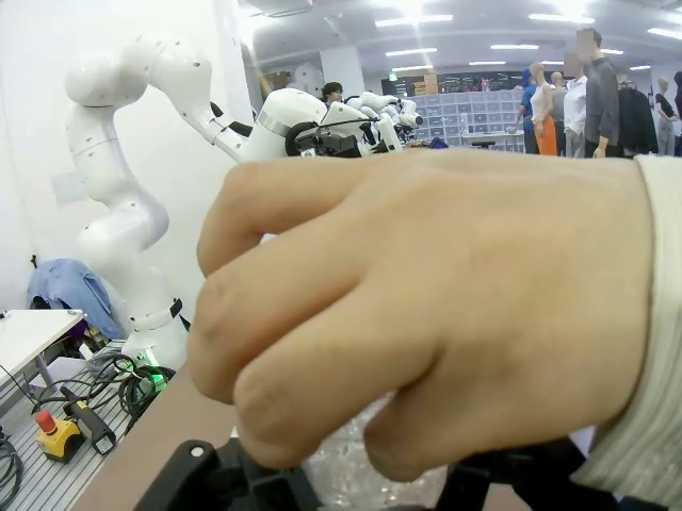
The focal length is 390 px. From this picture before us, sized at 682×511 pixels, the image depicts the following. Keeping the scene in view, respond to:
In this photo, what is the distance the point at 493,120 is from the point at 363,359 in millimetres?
6035

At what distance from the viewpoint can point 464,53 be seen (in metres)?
4.82

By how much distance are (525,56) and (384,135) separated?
5709 mm

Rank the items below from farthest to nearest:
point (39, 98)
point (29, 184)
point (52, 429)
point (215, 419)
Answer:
point (29, 184), point (39, 98), point (52, 429), point (215, 419)

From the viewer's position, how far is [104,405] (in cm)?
71.8

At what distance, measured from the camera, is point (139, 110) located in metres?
1.71

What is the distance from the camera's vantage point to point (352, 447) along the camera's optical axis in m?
0.31

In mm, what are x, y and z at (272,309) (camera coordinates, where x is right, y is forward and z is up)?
(-14, 84, -9)

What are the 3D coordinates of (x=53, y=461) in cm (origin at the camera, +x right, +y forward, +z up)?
(-56.9, 56.8, -39.4)

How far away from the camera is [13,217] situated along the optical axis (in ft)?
6.96

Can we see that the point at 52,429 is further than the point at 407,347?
Yes

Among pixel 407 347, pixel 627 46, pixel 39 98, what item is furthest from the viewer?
pixel 627 46

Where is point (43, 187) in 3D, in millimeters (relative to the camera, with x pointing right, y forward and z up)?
(-1955, 2054, 535)

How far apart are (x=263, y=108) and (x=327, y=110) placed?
0.415 feet

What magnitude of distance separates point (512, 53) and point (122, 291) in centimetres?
590.7

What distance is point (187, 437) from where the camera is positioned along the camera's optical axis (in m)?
0.46

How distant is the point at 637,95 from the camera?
2.74m

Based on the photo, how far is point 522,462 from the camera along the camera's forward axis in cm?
8.9

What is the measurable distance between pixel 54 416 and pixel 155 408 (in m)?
0.46

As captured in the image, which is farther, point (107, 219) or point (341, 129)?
point (107, 219)

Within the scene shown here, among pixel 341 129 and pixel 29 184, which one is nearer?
pixel 341 129

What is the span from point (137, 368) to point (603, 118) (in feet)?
10.15

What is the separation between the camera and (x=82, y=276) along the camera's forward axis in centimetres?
208.7
